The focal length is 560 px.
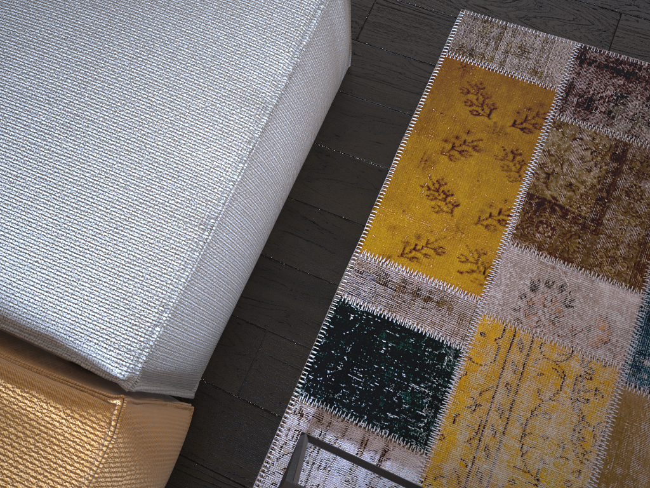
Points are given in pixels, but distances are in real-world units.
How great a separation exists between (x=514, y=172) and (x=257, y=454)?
827mm

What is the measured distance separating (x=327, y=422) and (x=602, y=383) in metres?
0.56

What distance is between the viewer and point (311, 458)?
1124 millimetres

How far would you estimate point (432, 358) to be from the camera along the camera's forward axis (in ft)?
3.82

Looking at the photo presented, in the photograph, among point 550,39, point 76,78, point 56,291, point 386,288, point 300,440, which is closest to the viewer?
point 56,291

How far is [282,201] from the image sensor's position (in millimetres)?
1175

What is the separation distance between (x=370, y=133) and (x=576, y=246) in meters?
0.53

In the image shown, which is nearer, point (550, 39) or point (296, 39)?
point (296, 39)

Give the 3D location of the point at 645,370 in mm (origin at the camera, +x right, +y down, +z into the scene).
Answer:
(641, 246, 1125)

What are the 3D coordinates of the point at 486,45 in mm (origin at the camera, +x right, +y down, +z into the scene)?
(396, -495, 1378)

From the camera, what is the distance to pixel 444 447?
111cm

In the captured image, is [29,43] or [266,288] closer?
[29,43]

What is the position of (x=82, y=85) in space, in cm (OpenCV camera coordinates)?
(-42, -28, 96)

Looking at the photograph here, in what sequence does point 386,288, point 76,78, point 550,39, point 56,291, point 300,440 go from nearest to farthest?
point 56,291 < point 76,78 < point 300,440 < point 386,288 < point 550,39

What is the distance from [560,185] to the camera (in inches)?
49.5

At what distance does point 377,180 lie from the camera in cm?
130

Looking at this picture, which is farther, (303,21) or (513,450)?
(513,450)

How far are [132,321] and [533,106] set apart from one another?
101 centimetres

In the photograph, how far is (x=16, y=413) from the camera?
83 centimetres

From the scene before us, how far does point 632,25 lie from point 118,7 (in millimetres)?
1186

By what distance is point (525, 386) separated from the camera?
44.7 inches

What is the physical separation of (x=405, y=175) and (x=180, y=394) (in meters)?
0.68

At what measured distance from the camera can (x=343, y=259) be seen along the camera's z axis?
125cm
